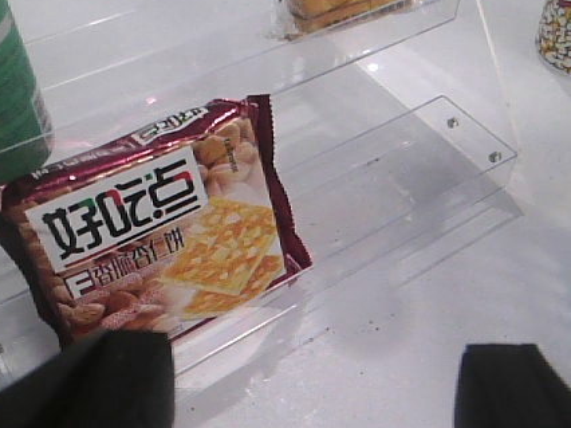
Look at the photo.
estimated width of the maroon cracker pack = 134mm.
